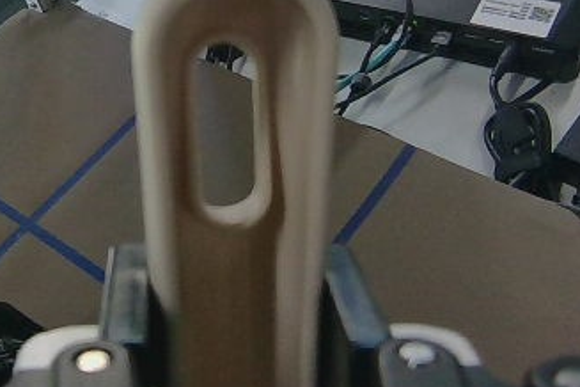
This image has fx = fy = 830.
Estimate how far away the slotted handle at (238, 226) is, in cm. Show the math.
Actual size ≈ 2.8 cm
Opposite edges: (146, 226), (325, 226)
Apparent size = 325 - 146 = 179 px
Depth = focal length × actual size / apparent size = 830 × 2.8 / 179 = 13.0 cm
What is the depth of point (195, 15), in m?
0.118
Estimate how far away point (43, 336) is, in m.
0.120
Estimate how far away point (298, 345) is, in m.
0.138
